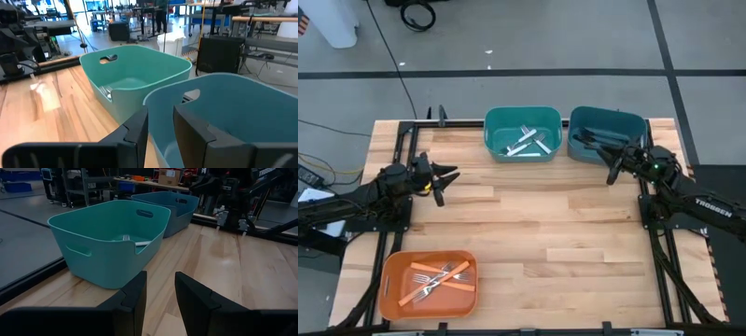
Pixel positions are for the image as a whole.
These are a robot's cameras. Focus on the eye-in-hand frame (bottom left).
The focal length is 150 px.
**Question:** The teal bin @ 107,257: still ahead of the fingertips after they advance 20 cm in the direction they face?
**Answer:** No

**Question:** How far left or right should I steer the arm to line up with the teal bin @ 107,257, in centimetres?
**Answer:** 8.0 to the left

